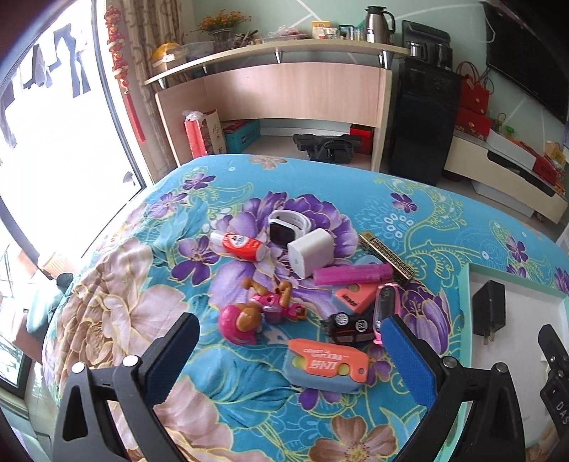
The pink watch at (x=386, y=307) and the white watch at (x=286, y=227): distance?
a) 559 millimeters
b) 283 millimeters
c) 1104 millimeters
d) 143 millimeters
d
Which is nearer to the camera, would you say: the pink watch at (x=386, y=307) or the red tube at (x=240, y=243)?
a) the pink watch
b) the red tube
a
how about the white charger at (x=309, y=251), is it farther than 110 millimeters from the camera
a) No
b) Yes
b
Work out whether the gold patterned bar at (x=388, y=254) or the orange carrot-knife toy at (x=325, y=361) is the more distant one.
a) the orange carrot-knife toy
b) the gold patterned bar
b
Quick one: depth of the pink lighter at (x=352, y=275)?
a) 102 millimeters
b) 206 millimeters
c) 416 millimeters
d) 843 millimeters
b
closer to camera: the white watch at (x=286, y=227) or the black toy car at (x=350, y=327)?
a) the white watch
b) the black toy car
b
